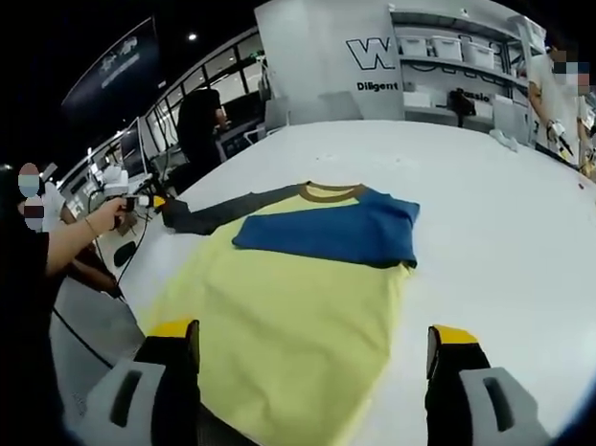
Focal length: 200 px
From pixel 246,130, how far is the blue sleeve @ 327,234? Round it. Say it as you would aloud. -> Ninety-five inches.
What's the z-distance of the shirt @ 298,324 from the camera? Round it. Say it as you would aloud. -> Eight inches.
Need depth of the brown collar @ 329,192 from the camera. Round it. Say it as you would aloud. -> Sixteen inches.
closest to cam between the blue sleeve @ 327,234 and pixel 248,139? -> The blue sleeve @ 327,234.
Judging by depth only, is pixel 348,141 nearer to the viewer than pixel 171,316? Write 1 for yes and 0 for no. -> 0
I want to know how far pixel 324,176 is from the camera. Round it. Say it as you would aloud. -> Nineteen inches.
